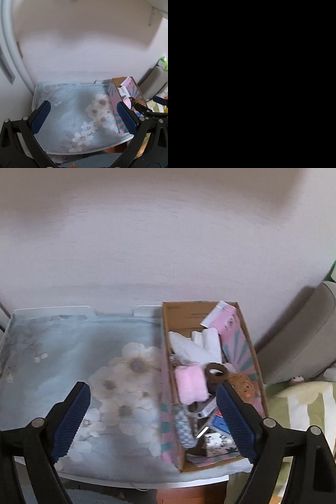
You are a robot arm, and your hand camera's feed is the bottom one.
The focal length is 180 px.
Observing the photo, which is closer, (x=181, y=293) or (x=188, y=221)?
(x=188, y=221)

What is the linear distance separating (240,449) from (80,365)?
423 millimetres

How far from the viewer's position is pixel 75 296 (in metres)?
0.40

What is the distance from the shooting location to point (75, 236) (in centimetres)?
26.9

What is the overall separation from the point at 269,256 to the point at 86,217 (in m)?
0.37

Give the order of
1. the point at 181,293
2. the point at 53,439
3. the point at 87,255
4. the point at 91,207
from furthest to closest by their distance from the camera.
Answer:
the point at 181,293 > the point at 87,255 > the point at 91,207 > the point at 53,439

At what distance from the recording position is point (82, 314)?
46.2 cm

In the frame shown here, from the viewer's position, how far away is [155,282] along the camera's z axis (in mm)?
386

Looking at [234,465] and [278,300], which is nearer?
[234,465]

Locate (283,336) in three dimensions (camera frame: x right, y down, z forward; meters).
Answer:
(0.357, 0.000, 0.487)

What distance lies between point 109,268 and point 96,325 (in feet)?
0.62

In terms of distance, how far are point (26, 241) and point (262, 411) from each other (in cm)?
55.1

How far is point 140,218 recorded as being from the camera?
0.851 feet

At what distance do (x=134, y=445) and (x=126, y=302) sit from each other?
12.84 inches

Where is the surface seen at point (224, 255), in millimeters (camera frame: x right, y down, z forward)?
(117, -161, 337)

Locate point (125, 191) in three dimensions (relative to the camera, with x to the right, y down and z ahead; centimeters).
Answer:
(-5.9, -22.4, 21.4)

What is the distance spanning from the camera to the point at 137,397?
0.38 m

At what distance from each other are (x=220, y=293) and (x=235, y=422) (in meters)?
0.38

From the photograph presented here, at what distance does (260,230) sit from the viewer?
28.4 centimetres

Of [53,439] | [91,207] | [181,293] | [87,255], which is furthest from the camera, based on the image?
[181,293]

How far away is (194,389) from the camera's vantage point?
11.86 inches

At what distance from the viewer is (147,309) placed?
1.511 ft

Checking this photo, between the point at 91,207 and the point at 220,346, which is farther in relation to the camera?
the point at 220,346
